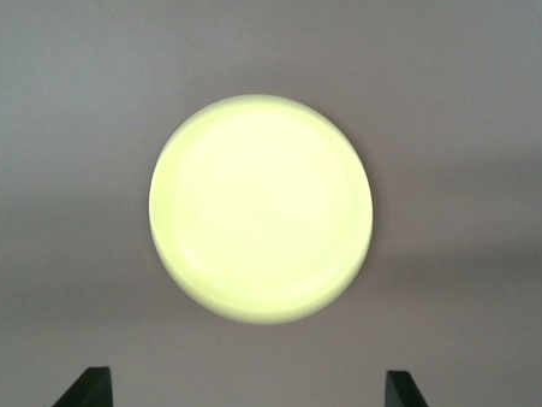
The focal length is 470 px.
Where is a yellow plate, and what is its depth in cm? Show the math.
Location: (261, 199)
Edge pixels: (260, 95), (260, 322)
Apparent size = 322 - 95 = 227 px
Physical size ~ 19.6 cm
Distance from the camera = focal length * physical size / apparent size = 470 * 19.6 / 227 = 40.6 cm
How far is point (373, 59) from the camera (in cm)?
36.6
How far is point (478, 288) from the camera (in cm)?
39.1
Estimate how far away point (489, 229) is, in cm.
38.1
